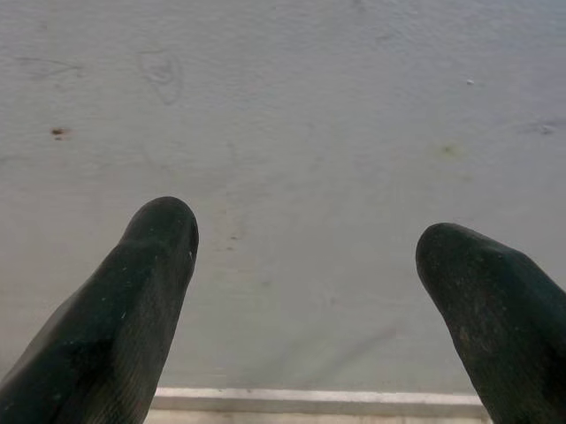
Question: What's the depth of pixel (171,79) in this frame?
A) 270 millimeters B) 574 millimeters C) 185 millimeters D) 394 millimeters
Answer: A)

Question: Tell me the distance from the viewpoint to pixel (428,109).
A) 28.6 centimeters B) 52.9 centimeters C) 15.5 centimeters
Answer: A)

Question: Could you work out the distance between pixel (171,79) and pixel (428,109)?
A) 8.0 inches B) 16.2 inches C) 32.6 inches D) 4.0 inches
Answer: A)

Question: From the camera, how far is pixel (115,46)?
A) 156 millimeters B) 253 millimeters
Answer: B)

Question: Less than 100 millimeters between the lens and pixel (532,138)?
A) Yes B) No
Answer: B)

